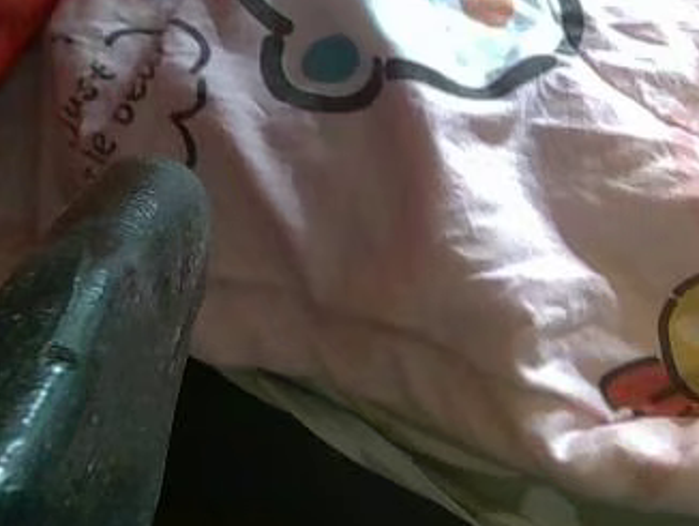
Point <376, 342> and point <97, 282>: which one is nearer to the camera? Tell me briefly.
That would be point <97, 282>.
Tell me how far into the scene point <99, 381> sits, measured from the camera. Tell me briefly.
I'd say 0.069 m.
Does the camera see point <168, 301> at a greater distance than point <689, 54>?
no
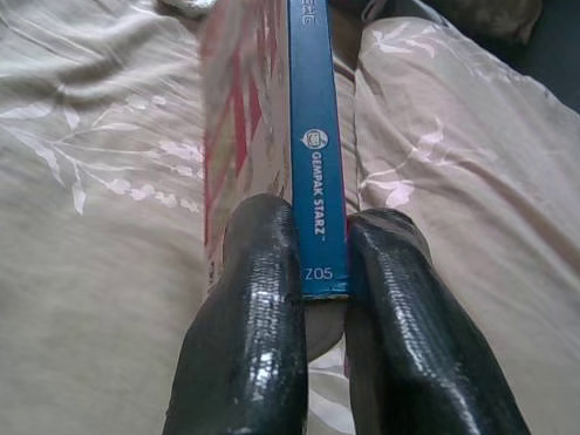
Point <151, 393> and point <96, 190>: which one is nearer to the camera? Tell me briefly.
That would be point <151, 393>.
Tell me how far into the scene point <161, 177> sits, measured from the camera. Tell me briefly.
I'd say 0.342 m.
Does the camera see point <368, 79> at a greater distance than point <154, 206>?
yes
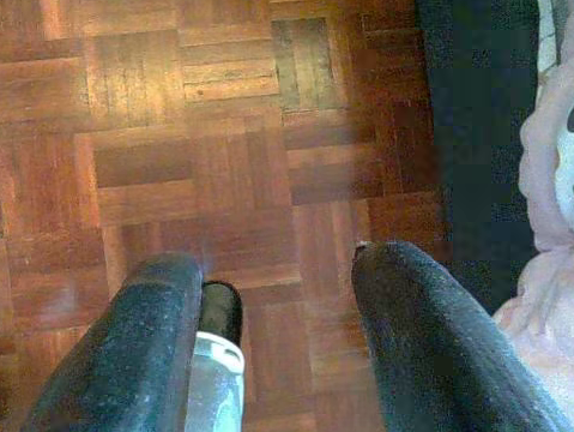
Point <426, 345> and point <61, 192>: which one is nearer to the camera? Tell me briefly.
That would be point <426, 345>.
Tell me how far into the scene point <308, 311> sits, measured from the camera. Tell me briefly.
I'd say 0.674 m.
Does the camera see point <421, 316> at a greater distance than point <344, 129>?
no
